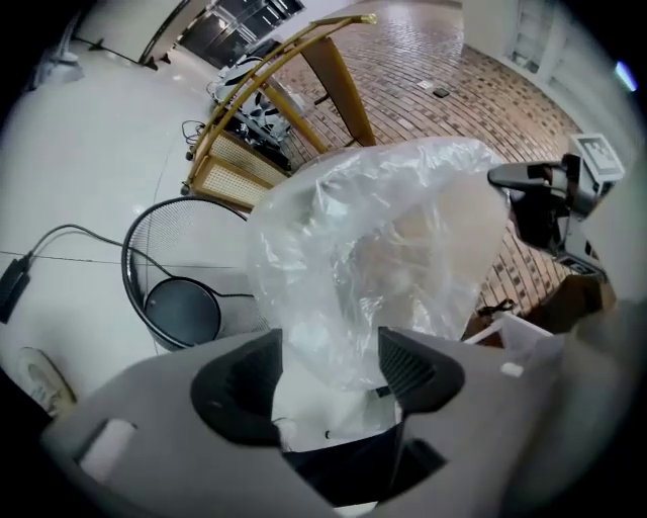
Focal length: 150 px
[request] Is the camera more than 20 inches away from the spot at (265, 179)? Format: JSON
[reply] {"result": true}
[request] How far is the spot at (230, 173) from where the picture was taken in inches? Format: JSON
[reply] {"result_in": 17.5}
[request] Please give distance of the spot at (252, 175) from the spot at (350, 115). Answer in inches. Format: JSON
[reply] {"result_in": 20.4}
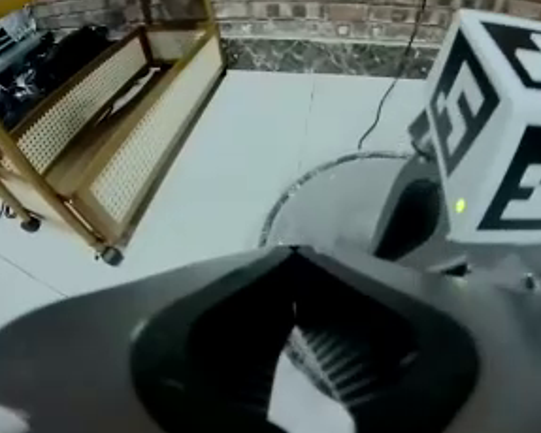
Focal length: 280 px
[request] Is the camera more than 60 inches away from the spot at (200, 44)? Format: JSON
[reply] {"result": false}
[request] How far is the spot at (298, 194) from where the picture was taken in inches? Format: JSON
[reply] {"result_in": 11.0}
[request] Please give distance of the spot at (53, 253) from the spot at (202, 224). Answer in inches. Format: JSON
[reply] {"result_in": 12.7}
